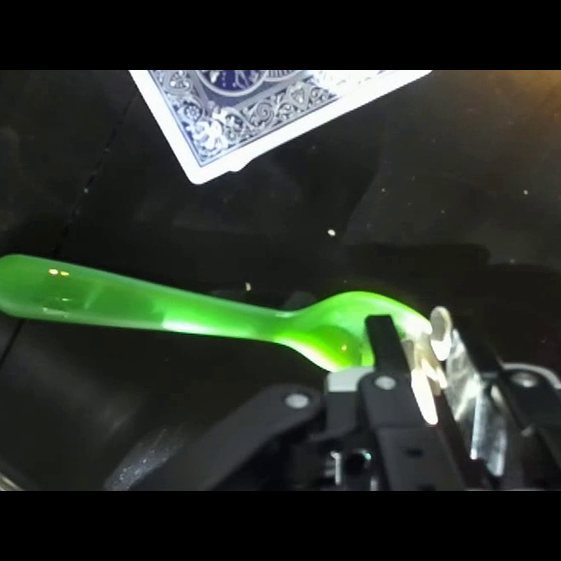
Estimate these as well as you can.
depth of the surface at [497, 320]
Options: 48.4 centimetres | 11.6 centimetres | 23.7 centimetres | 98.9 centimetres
23.7 centimetres
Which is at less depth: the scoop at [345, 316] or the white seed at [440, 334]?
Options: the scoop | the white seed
the white seed
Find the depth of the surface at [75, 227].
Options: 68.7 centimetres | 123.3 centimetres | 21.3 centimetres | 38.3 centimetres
21.3 centimetres
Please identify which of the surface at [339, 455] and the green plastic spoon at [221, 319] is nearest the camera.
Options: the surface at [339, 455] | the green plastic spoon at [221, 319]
the surface at [339, 455]
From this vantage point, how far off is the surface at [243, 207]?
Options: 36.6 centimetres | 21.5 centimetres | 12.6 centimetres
21.5 centimetres
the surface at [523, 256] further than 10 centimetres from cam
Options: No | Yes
Yes
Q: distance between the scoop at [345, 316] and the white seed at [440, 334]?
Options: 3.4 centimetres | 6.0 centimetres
6.0 centimetres
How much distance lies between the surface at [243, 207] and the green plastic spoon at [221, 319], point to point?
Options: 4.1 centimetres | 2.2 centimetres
4.1 centimetres
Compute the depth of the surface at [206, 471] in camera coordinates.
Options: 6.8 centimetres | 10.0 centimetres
10.0 centimetres
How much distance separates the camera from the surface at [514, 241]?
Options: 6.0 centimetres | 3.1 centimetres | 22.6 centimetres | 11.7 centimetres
22.6 centimetres
